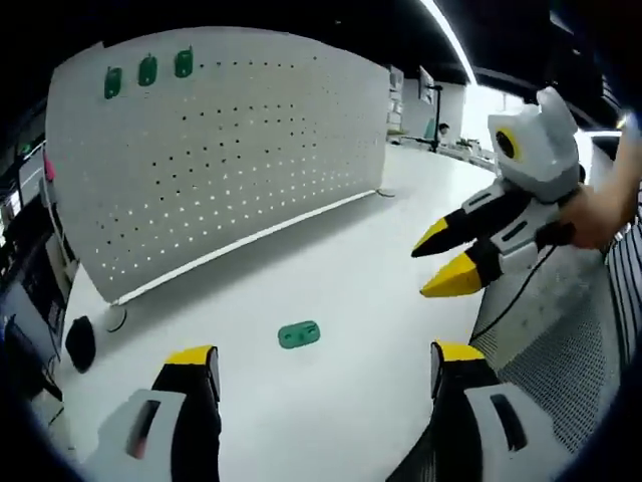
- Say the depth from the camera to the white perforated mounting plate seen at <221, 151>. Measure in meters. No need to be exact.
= 0.26
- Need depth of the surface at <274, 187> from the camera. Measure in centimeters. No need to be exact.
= 36
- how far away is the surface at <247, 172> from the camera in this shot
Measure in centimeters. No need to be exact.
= 31
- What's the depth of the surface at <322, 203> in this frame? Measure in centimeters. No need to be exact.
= 46
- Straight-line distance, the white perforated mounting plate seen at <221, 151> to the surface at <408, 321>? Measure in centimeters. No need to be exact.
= 34
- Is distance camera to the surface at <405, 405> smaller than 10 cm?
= No
